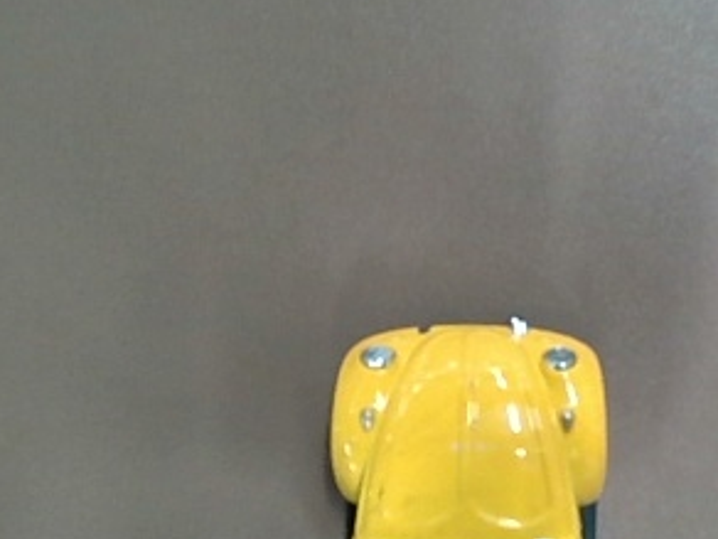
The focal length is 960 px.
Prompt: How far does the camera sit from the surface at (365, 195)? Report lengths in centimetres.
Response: Somewhere near 17.8 centimetres.

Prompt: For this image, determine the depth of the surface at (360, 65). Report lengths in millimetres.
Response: Looks like 177 millimetres.

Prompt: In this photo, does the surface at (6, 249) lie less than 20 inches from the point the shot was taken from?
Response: yes

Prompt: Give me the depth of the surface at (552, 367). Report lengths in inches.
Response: Estimated at 6.2 inches.

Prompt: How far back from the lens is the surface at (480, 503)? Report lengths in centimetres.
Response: 14.9 centimetres.

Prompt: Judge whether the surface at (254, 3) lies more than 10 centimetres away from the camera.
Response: yes

